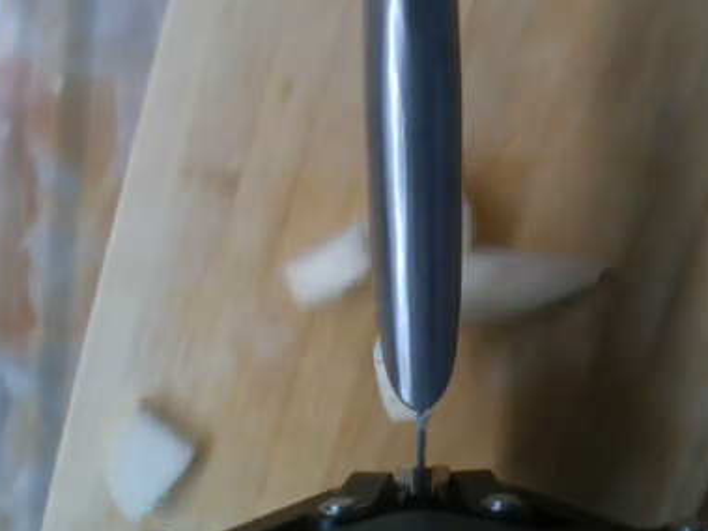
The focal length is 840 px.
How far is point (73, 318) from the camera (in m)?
0.32
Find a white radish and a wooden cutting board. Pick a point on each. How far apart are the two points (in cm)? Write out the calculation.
White radish: pixel (152, 455), depth ≈ 30.4 cm
Wooden cutting board: pixel (679, 45), depth ≈ 28.3 cm
Gap across the image ≈ 23.1 cm
Depth gap = 30.4 − 28.3 = 2.1 cm
Distance = √(gap across the image² + depth gap²) = √(23.1² + 2.1²) = 23.2 cm
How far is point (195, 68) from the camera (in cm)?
28.6
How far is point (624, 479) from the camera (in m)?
0.31
